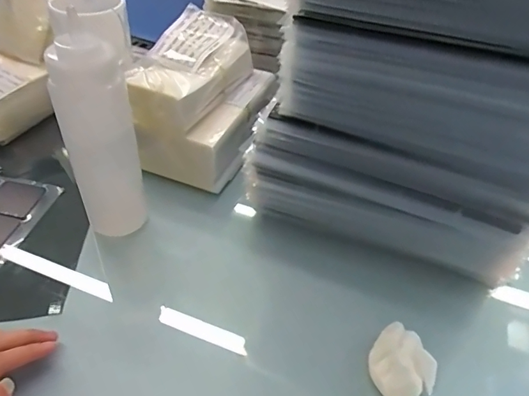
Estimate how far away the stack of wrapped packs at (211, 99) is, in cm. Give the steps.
Edges: (229, 16), (156, 175)
True size ≈ 22.0 cm
Apparent size = √((229 - 156)² + (175 - 16)²) = 175 px
Focal length ≈ 430 px
Depth = focal length · true size / apparent size = 430 · 22.0 / 175 = 54.1 cm
